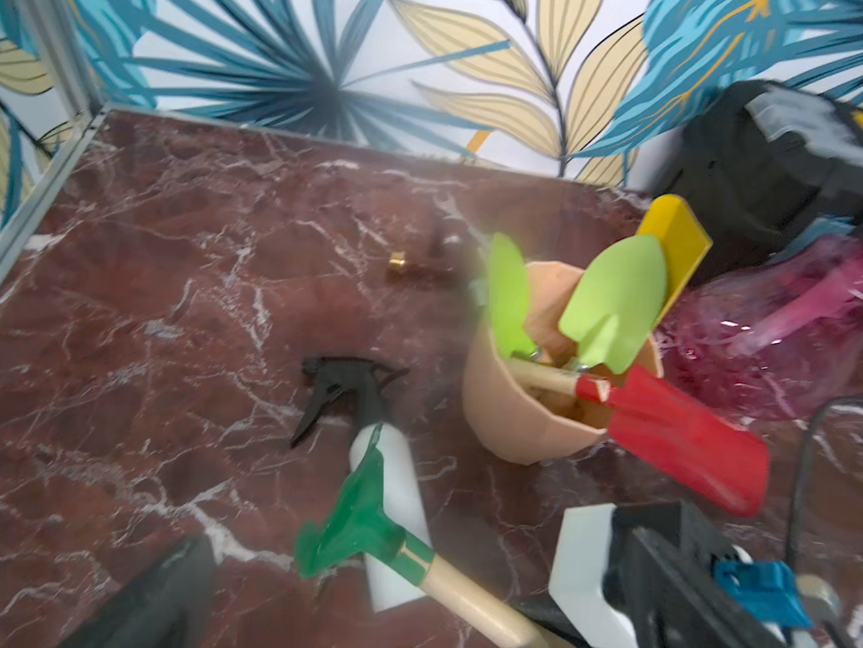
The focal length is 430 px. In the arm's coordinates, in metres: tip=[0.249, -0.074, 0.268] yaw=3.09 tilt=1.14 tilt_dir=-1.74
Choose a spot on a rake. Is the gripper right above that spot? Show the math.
Rake: at (367, 522)
Spot straight below the gripper: (324, 621)
Offset right in the picture ≈ 0.009 m
Offset up in the picture ≈ 0.034 m
Picture right, in the arm's axes = (cos(yaw), sin(yaw)) = (cos(3.09), sin(3.09)) = (-0.999, 0.052)
Picture up, in the arm's axes = (-sin(yaw), cos(yaw)) = (-0.052, -0.999)
Move = offset right * picture right + offset up * picture up = 0.009 * (-0.999, 0.052) + 0.034 * (-0.052, -0.999) = (-0.011, -0.033) m
Goal = tip + move = (0.249, -0.074) + (-0.011, -0.033) = (0.238, -0.107) m
Distance to move = sqrt((-0.011)^2 + (-0.033)^2) = 0.035 m
Lined up (within 0.02 m)? 0.035 >= 0.02, so no
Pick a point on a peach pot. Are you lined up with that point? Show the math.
Peach pot: at (520, 415)
Spot straight below the gripper: (324, 621)
Offset right in the picture ≈ 0.115 m
Offset up in the picture ≈ 0.107 m
Picture right, in the arm's axes = (cos(yaw), sin(yaw)) = (cos(3.09), sin(3.09)) = (-0.999, 0.052)
Picture up, in the arm's axes = (-sin(yaw), cos(yaw)) = (-0.052, -0.999)
Move = offset right * picture right + offset up * picture up = 0.115 * (-0.999, 0.052) + 0.107 * (-0.052, -0.999) = (-0.120, -0.101) m
Goal = tip + move = (0.249, -0.074) + (-0.120, -0.101) = (0.129, -0.175) m
Distance to move = sqrt((-0.120)^2 + (-0.101)^2) = 0.157 m
Lined up (within 0.02 m)? 0.157 >= 0.02, so no
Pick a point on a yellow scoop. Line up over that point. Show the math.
Yellow scoop: at (674, 242)
Spot straight below the gripper: (324, 621)
Offset right in the picture ≈ 0.202 m
Offset up in the picture ≈ 0.197 m
Picture right, in the arm's axes = (cos(yaw), sin(yaw)) = (cos(3.09), sin(3.09)) = (-0.999, 0.052)
Picture up, in the arm's axes = (-sin(yaw), cos(yaw)) = (-0.052, -0.999)
Move = offset right * picture right + offset up * picture up = 0.202 * (-0.999, 0.052) + 0.197 * (-0.052, -0.999) = (-0.212, -0.186) m
Goal = tip + move = (0.249, -0.074) + (-0.212, -0.186) = (0.037, -0.260) m
Distance to move = sqrt((-0.212)^2 + (-0.186)^2) = 0.282 m
Lined up before moving (within 0.02 m)? 0.282 >= 0.02, so no
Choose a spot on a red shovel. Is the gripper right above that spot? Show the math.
Red shovel: at (681, 435)
Spot straight below the gripper: (324, 621)
Offset right in the picture ≈ 0.206 m
Offset up in the picture ≈ 0.088 m
Picture right, in the arm's axes = (cos(yaw), sin(yaw)) = (cos(3.09), sin(3.09)) = (-0.999, 0.052)
Picture up, in the arm's axes = (-sin(yaw), cos(yaw)) = (-0.052, -0.999)
Move = offset right * picture right + offset up * picture up = 0.206 * (-0.999, 0.052) + 0.088 * (-0.052, -0.999) = (-0.210, -0.077) m
Goal = tip + move = (0.249, -0.074) + (-0.210, -0.077) = (0.039, -0.151) m
Distance to move = sqrt((-0.210)^2 + (-0.077)^2) = 0.224 m
Lined up (within 0.02 m)? 0.224 >= 0.02, so no
